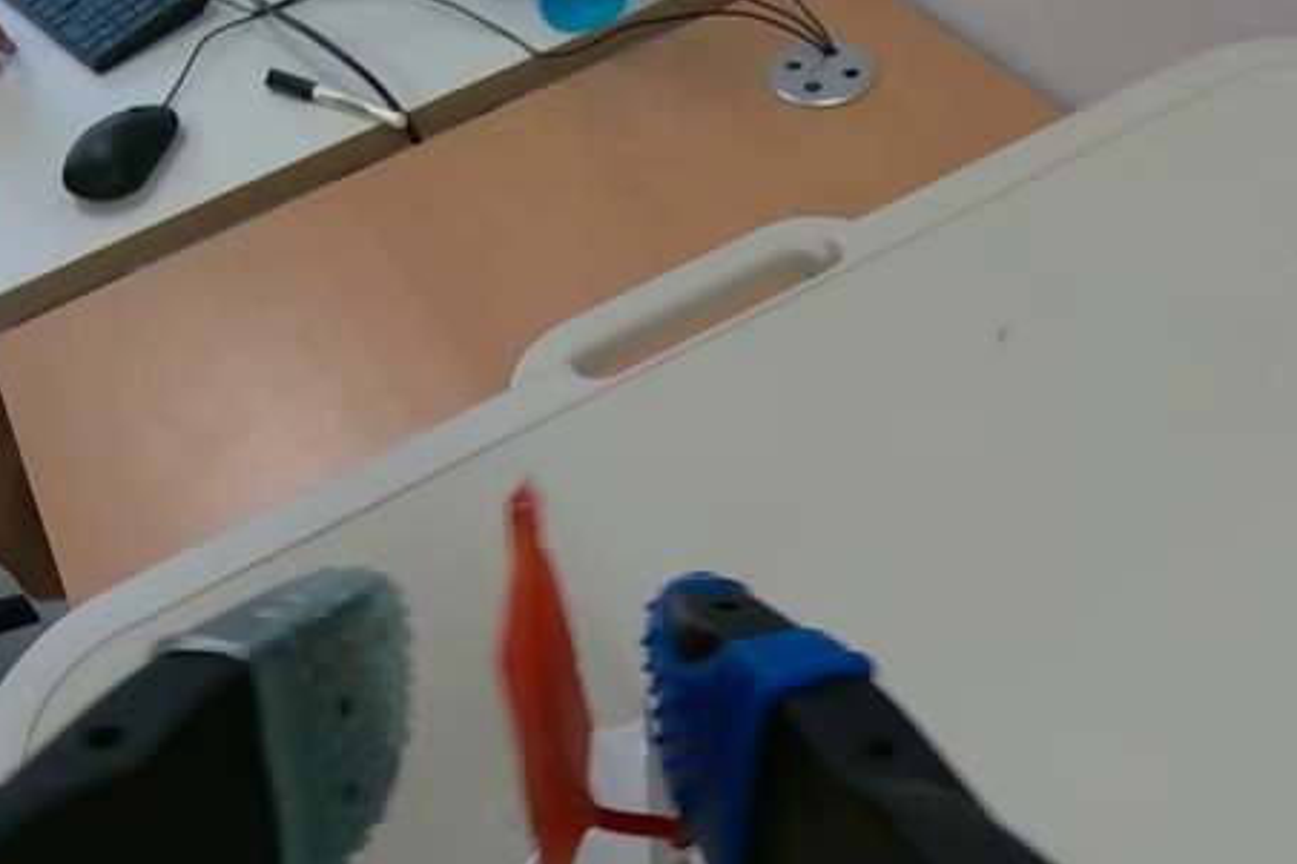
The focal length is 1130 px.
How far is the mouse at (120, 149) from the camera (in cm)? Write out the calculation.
Physical size ≈ 5.6 cm
Opposite edges: (94, 123), (147, 176)
Size in pixels = √((147 - 94)² + (176 - 123)²) = 75 px
Depth = focal length × physical size / size in pixels = 1130 × 5.6 / 75 = 84.4 cm
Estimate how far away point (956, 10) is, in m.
0.787
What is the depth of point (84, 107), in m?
0.870
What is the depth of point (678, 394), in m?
0.356
